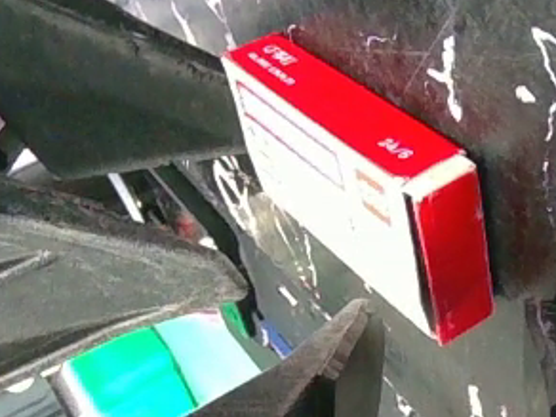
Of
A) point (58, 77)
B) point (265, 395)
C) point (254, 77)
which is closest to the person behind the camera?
point (265, 395)

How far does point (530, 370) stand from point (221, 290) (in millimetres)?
65

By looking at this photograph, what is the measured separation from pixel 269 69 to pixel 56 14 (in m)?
0.053

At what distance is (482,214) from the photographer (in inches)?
5.77

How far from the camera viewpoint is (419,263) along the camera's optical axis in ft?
0.481

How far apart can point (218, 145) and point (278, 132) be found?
0.041 metres

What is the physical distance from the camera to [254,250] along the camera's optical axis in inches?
13.21

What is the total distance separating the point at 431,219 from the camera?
140 millimetres

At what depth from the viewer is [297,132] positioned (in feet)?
0.552

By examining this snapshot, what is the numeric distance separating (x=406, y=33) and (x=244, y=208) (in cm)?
16.4

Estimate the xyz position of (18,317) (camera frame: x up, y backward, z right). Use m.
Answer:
(-0.023, -0.192, -0.053)

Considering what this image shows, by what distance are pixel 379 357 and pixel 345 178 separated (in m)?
0.035

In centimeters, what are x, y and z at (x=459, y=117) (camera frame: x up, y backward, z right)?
(1.6, -13.8, 3.1)

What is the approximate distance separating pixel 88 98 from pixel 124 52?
0.018 m

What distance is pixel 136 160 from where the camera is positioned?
22.5cm

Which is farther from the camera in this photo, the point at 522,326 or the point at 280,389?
the point at 522,326

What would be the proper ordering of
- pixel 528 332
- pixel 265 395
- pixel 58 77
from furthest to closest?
pixel 58 77
pixel 528 332
pixel 265 395

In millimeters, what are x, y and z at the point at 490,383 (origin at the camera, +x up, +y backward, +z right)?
(-40, -183, 48)

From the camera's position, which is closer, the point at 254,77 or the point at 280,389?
the point at 280,389

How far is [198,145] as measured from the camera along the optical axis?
216 mm

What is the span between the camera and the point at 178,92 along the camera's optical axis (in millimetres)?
206

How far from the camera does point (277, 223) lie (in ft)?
0.897
